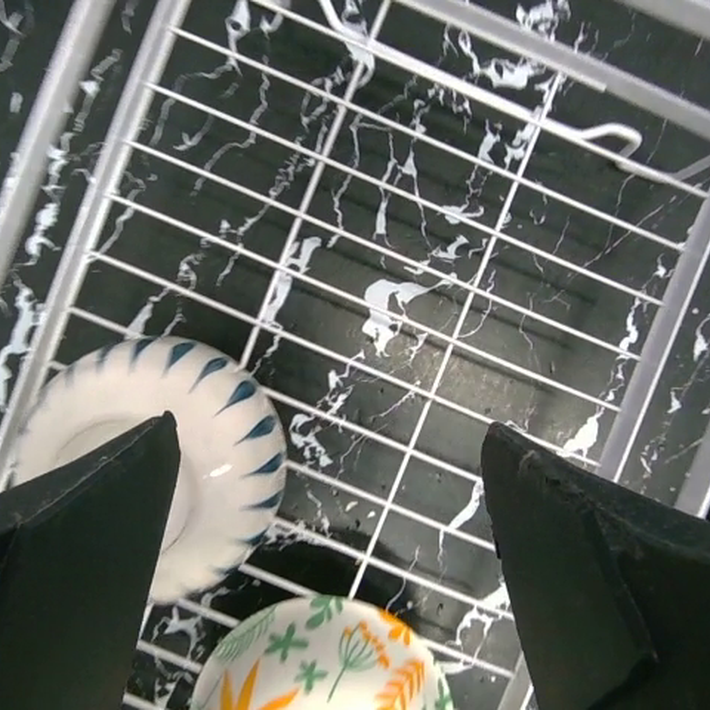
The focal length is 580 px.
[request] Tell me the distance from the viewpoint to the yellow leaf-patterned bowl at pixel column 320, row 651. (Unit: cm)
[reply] The range from the camera to the yellow leaf-patterned bowl at pixel column 320, row 651 is 23.7 cm.
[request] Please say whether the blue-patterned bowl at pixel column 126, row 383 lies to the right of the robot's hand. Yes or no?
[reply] no
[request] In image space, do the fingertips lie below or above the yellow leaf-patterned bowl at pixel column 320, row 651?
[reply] In the shot, the fingertips are above the yellow leaf-patterned bowl at pixel column 320, row 651.
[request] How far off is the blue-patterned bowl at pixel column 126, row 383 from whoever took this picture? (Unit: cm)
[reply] The estimated depth of the blue-patterned bowl at pixel column 126, row 383 from the camera is 22.3 cm.
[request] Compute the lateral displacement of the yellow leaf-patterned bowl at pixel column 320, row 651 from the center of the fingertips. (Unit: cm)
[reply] The horizontal offset in the image from the tool tip to the yellow leaf-patterned bowl at pixel column 320, row 651 is 0.4 cm left.
